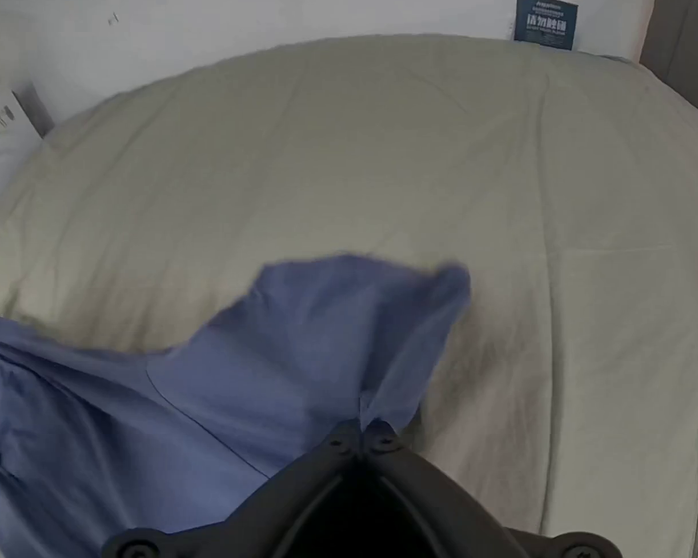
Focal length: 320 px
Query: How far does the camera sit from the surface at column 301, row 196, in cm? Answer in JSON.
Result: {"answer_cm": 31}
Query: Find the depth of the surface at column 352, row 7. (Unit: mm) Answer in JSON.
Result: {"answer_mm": 655}
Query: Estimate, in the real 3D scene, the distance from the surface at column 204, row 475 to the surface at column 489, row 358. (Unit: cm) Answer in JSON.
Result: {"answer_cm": 21}
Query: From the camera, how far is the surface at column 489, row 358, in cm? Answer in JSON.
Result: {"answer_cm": 20}
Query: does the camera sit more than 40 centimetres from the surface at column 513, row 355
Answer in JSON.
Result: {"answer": false}
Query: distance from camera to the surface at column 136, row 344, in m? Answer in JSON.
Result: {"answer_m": 0.25}
